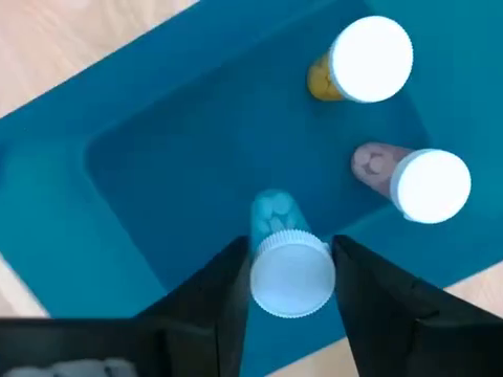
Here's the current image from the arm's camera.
### Suppose a toss meant for the pink bottle at (412, 180) hit the pale blue bottle at (285, 257) instead. Did it go wide to the left or right of the target, as seen by the camera?
Left

### Suppose a robot drags the amber bottle at (359, 63) a little to the left. Relative to the image, is that toward the centre or away from the centre?
Toward the centre

### Packing a shelf left to right in the order shown in the photo, does the pale blue bottle at (285, 257) go in after or before the pink bottle at (412, 180)?
Before

### If the picture loses rows of pixels from its bottom, does the pale blue bottle at (285, 257) outlast the amber bottle at (359, 63)?
No

